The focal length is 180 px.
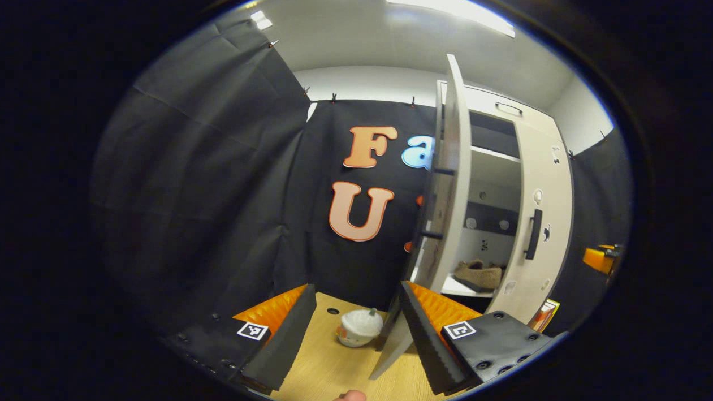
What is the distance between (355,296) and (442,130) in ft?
3.183

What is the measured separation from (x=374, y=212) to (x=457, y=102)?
2.311 ft

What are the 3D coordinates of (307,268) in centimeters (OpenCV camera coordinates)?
(-28.3, 44.2, 94.7)

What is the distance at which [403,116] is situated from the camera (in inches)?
39.20

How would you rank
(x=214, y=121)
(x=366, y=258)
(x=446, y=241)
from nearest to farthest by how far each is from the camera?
1. (x=446, y=241)
2. (x=214, y=121)
3. (x=366, y=258)

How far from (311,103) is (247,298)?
1505mm

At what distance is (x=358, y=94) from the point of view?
1.203 metres

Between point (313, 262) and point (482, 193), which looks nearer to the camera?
point (482, 193)

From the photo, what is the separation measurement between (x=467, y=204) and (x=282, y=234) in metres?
0.885

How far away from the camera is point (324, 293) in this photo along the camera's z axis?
0.928m

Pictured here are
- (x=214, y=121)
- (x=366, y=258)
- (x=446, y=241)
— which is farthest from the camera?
(x=366, y=258)

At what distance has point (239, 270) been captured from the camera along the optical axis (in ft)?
2.131

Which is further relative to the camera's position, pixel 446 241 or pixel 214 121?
pixel 214 121

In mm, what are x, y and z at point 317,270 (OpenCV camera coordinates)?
(-221, 445, 937)

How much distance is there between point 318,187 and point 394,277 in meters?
0.678

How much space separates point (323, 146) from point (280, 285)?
0.950m

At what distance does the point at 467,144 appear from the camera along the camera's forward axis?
0.196m

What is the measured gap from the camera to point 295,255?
2.988 feet

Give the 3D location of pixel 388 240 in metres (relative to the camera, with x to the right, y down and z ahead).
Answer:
(0.152, 0.218, 0.839)

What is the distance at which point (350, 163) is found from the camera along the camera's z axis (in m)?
0.964

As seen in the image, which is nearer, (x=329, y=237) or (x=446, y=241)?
(x=446, y=241)

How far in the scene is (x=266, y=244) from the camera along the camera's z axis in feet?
2.615

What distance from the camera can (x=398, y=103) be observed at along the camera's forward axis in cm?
104.5
